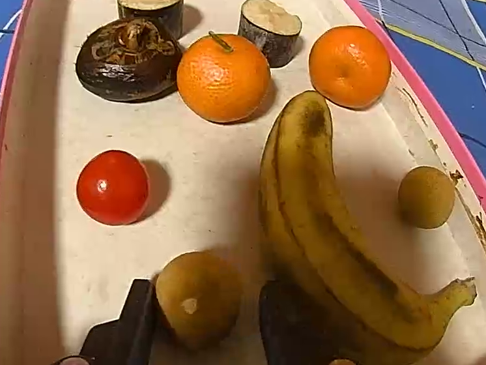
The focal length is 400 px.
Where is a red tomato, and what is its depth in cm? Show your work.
Location: (112, 188)
Endpoints: (112, 150), (112, 225)
Apparent size = 225 - 150 = 75 px
True size ≈ 2.5 cm
Distance = focal length × true size / apparent size = 400 × 2.5 / 75 = 13.3 cm
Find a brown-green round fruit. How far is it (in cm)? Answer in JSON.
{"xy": [427, 188], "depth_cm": 14.8}
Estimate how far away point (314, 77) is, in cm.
18.9
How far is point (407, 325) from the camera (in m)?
0.11
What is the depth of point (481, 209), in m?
0.14
